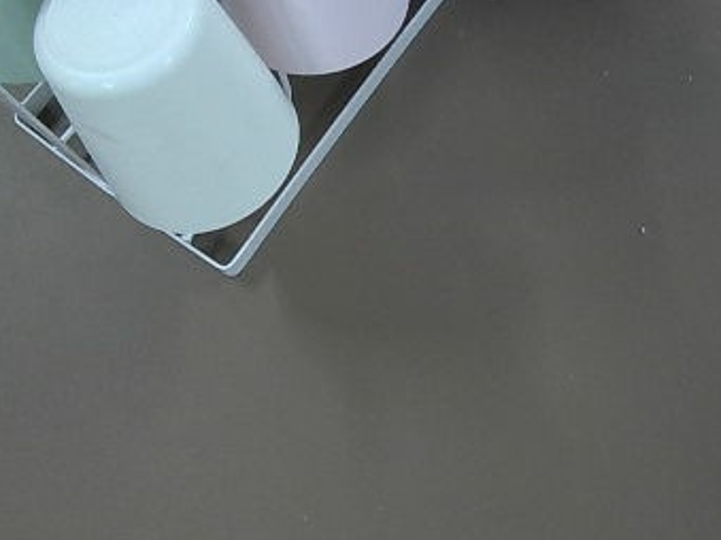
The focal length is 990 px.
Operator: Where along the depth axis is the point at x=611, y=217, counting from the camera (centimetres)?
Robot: 44
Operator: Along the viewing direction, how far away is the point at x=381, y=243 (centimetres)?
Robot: 45
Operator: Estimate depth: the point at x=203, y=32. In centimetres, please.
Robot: 31
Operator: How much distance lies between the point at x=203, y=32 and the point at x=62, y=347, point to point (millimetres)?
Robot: 203
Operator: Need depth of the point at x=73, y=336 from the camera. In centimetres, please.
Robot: 46
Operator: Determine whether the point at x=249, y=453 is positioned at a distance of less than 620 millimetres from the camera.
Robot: yes
